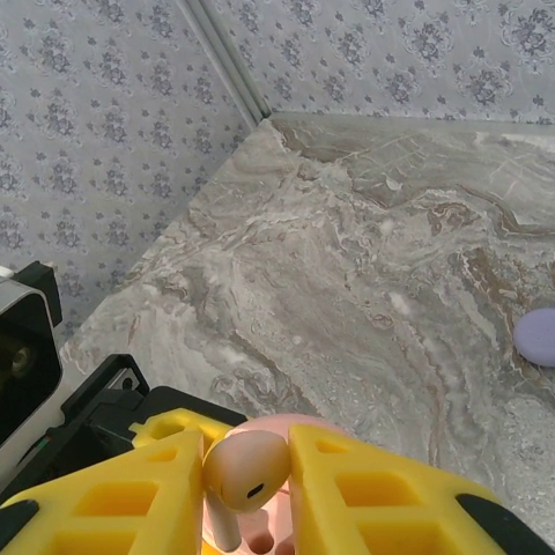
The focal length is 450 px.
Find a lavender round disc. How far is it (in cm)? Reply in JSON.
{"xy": [552, 338], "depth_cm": 35.2}
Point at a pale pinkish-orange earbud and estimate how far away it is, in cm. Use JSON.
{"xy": [248, 465], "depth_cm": 8.4}
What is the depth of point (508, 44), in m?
0.48
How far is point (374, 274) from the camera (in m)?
0.50
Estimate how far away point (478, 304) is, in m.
0.42
